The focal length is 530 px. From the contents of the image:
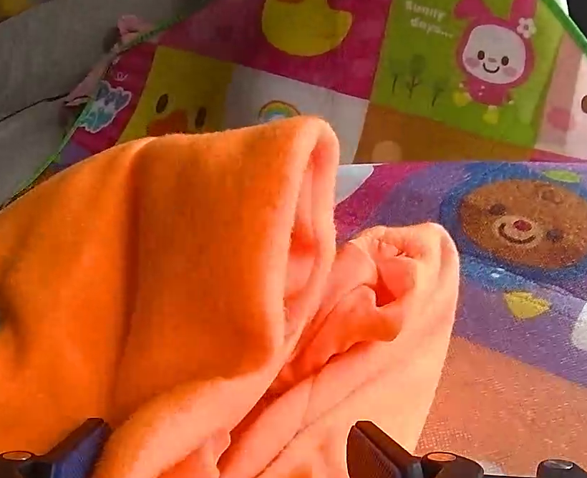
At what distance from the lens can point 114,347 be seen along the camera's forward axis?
0.468ft

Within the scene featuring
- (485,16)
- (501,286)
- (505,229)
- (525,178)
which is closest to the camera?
(501,286)

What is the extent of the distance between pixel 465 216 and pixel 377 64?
12.11 inches

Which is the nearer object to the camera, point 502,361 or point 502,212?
point 502,361

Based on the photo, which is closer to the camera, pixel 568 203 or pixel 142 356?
pixel 142 356

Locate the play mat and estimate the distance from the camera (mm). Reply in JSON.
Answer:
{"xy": [579, 322], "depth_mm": 214}

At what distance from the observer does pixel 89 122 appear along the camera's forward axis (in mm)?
803

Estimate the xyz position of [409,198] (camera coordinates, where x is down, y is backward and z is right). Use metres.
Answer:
(-0.026, -0.320, 0.071)

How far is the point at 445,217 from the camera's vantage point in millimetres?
298

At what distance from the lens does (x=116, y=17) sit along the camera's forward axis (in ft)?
3.863

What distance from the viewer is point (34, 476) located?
3.21 inches

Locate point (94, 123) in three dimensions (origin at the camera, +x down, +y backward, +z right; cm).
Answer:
(-19.0, -79.8, -31.0)

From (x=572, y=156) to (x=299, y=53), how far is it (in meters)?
0.314

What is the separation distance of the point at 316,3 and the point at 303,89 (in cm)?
9.9

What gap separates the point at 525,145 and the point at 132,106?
0.553m

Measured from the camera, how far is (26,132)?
99.9 centimetres

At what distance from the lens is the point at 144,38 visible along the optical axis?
0.763 metres

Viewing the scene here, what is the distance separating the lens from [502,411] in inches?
7.26
